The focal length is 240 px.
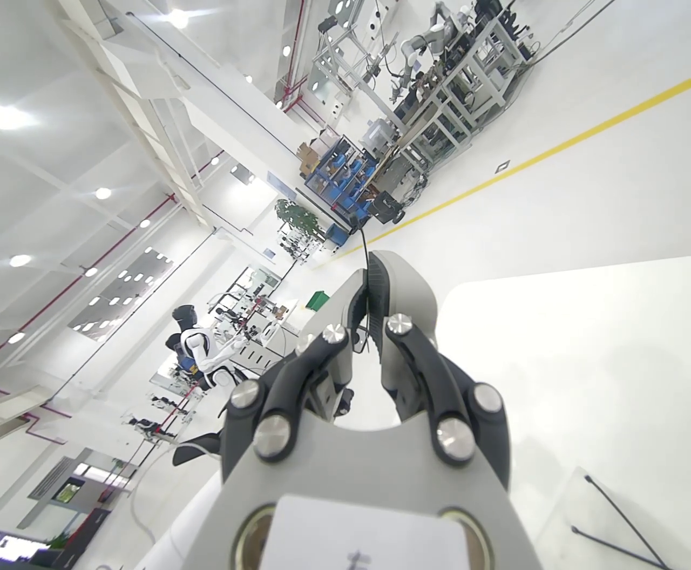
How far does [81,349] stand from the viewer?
5.206m

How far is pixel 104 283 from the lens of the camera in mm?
5484

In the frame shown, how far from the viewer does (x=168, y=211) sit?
20.735 ft

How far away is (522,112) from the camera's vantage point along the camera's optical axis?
2.658 m

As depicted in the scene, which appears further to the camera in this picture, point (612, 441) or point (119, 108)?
point (119, 108)

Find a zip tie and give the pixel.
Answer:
(365, 250)

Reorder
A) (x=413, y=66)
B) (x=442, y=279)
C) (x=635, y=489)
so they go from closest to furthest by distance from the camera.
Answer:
(x=635, y=489) → (x=442, y=279) → (x=413, y=66)

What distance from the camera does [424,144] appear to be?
4025mm

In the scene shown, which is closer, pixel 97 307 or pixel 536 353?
pixel 536 353

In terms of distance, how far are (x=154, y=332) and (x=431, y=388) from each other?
7723mm

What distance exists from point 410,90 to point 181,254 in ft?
21.590

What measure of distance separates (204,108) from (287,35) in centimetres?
310.7

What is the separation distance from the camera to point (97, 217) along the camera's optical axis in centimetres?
485.5

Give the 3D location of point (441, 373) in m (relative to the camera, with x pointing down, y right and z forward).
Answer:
(0.032, 0.023, 0.072)

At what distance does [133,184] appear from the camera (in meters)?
5.201

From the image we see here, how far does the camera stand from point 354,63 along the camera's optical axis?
376.5 centimetres

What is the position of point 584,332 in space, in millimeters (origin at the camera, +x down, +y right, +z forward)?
(92, 304, 335)

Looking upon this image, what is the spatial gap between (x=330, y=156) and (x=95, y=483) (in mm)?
7428
